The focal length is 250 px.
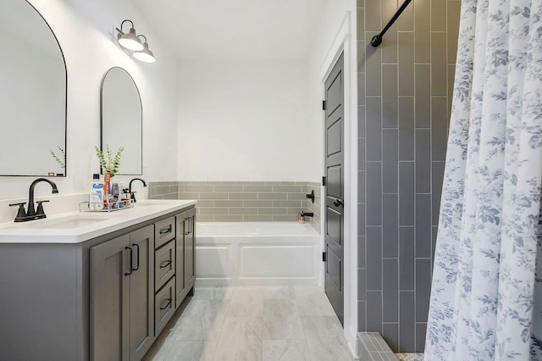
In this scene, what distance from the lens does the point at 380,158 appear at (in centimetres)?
161

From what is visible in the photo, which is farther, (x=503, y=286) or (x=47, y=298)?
(x=47, y=298)

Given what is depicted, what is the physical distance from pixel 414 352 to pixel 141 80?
10.6 ft

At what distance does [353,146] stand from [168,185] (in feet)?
7.89

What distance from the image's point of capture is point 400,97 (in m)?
1.62

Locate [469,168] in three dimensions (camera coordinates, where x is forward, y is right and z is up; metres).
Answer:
(0.71, 0.57, 0.04)

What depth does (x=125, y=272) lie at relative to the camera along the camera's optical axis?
130 centimetres

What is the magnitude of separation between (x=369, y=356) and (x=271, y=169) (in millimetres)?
2458

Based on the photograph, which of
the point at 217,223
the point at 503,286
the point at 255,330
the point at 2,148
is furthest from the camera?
the point at 217,223

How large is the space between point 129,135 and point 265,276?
1.99m

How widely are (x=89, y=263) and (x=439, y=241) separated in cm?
138

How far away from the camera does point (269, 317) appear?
2125 millimetres

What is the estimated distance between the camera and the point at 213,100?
3500 millimetres

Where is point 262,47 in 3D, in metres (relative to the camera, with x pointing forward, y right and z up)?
(3.19, -0.10, 1.70)

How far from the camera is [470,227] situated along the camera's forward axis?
0.70 metres

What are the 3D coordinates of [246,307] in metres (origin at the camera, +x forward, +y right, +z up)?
(2.29, -0.22, -1.17)

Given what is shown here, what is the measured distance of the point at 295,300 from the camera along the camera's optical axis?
242cm

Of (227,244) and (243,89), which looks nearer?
(227,244)

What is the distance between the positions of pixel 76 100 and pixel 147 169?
1081 mm

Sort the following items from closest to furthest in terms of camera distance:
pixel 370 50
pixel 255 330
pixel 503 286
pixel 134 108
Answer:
pixel 503 286, pixel 370 50, pixel 255 330, pixel 134 108

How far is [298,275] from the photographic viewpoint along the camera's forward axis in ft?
9.00

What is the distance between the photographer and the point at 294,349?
173 centimetres

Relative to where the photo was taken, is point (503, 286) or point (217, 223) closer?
point (503, 286)
